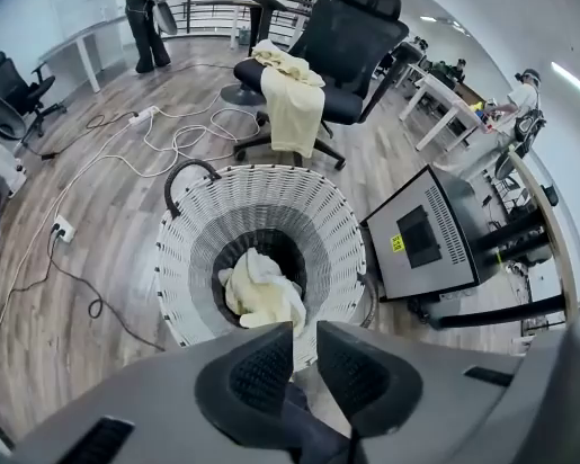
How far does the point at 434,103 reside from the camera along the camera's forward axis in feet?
10.60

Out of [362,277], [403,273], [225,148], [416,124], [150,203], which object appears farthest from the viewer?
[416,124]

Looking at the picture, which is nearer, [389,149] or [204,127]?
[204,127]

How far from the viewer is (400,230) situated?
636 mm

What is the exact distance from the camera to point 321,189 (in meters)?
0.45

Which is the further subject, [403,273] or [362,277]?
[403,273]

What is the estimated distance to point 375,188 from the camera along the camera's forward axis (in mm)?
1149

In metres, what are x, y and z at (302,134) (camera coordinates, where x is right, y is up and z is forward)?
(0.045, 0.387, 0.627)

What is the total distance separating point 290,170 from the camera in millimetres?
421

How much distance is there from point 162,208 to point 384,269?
3.632 feet

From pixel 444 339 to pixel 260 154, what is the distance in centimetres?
167.5

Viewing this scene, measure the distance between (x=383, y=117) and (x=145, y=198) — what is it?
9.176ft

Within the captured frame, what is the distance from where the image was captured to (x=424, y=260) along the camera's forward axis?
1.709 feet

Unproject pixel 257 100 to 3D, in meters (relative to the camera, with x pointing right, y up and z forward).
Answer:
(-0.302, 1.159, 1.301)

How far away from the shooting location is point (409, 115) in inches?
101.80

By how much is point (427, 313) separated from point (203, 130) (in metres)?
1.85

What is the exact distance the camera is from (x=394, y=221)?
666mm

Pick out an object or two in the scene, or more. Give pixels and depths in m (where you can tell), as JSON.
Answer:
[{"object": "basket", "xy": [185, 251]}, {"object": "cloth", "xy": [260, 292]}, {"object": "yellow garment", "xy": [286, 94], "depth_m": 0.509}]
